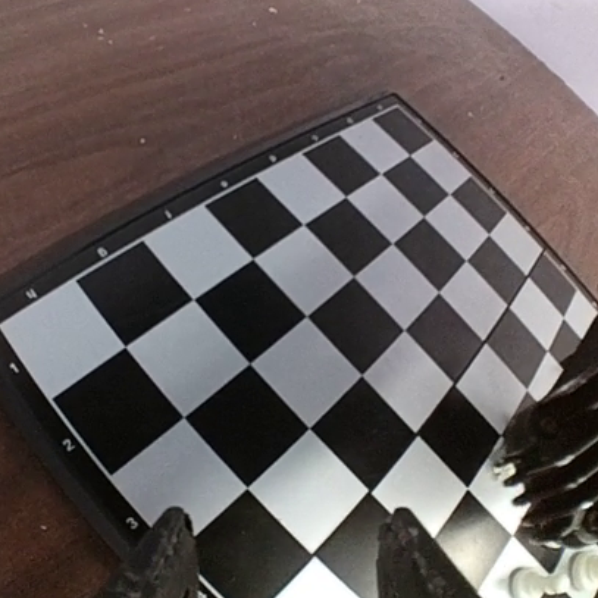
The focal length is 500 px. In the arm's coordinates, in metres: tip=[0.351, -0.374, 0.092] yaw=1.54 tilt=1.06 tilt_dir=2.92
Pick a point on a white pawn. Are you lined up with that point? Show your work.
White pawn: at (591, 569)
Going straight down, the gripper lands at: (228, 545)
Gap right in the image: about 0.159 m
Gap up in the image: about -0.022 m
Image right, in the arm's axes = (cos(yaw), sin(yaw)) = (cos(1.54), sin(1.54)) = (0.031, 1.000)
Image up, in the arm's axes = (-sin(yaw), cos(yaw)) = (-1.000, 0.031)
Move = gap right * image right + gap up * image up = 0.159 * (0.031, 1.000) + (-0.022) * (-1.000, 0.031) = (0.027, 0.158) m
Goal = tip + move = (0.351, -0.374) + (0.027, 0.158) = (0.378, -0.216) m
Distance to move = sqrt(0.027^2 + 0.158^2) = 0.160 m
Lined up (within 0.02 m)? 0.160 >= 0.02, so no
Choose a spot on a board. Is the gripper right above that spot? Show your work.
Board: at (291, 348)
Going straight down, the gripper lands at: (228, 545)
Gap right in the image: about 0.021 m
Gap up in the image: about 0.073 m
Image right, in the arm's axes = (cos(yaw), sin(yaw)) = (cos(1.54), sin(1.54)) = (0.031, 1.000)
Image up, in the arm's axes = (-sin(yaw), cos(yaw)) = (-1.000, 0.031)
Move = gap right * image right + gap up * image up = 0.021 * (0.031, 1.000) + 0.073 * (-1.000, 0.031) = (-0.072, 0.023) m
Goal = tip + move = (0.351, -0.374) + (-0.072, 0.023) = (0.279, -0.351) m
Distance to move = sqrt((-0.072)^2 + 0.023^2) = 0.076 m
Lined up (within 0.02 m)? 0.076 >= 0.02, so no
